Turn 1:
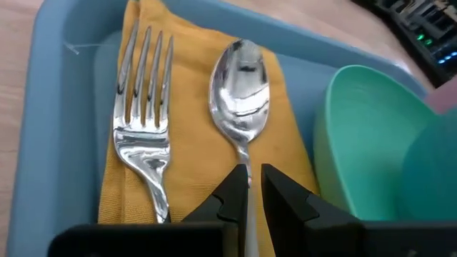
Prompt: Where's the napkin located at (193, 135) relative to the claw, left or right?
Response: Left.

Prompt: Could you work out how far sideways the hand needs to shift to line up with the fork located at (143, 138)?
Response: Left by 50 mm.

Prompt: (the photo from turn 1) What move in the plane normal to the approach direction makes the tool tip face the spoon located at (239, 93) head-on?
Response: Left by 5 mm, up by 29 mm.

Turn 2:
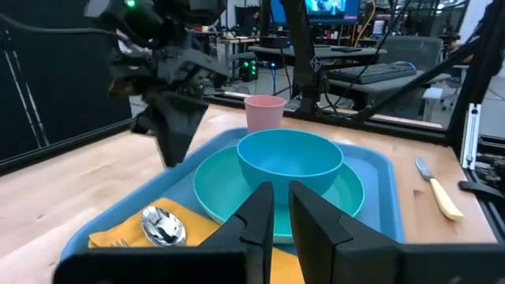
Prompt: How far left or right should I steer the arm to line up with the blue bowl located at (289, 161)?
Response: Right by 48 mm.

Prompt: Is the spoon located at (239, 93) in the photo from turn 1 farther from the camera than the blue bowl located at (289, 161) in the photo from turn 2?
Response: No.

